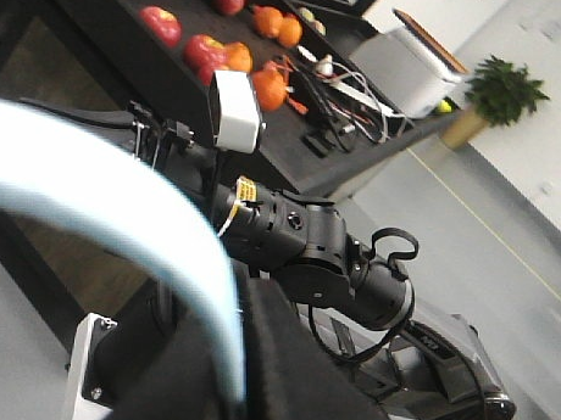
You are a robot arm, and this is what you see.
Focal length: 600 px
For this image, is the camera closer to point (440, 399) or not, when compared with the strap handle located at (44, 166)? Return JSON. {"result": false}
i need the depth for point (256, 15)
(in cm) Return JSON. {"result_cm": 191.2}
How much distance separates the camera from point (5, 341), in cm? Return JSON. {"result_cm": 140.3}
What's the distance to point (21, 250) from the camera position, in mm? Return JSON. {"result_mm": 1495}
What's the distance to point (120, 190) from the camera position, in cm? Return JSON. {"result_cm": 7.9}
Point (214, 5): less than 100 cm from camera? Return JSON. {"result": false}
